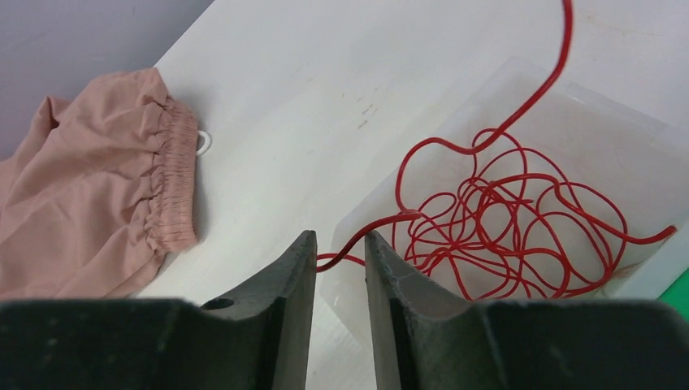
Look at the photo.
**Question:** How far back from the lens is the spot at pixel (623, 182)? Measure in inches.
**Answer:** 8.8

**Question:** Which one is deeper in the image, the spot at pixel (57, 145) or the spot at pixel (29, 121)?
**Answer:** spot at pixel (29, 121)

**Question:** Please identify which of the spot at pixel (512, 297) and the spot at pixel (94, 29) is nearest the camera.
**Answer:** spot at pixel (512, 297)

